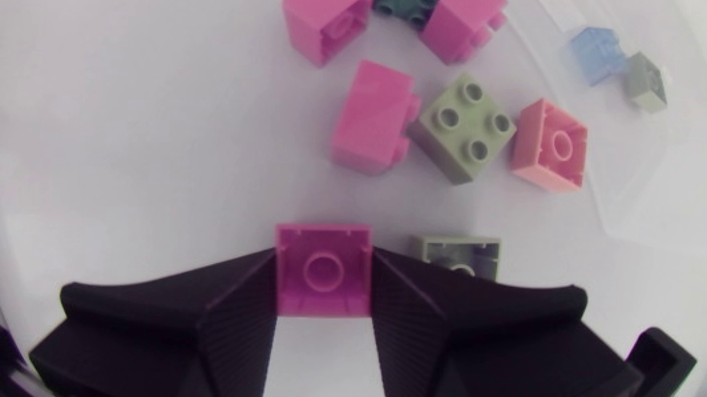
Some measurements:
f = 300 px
1. Between the point at column 209, row 276 and the point at column 476, row 179, which is nearer the lens?
The point at column 209, row 276
2. So how far away from us is the point at column 219, row 35 in this picture?
12.0 cm
3. Could you estimate how far the point at column 372, row 15 is from the camera?
12.6 cm
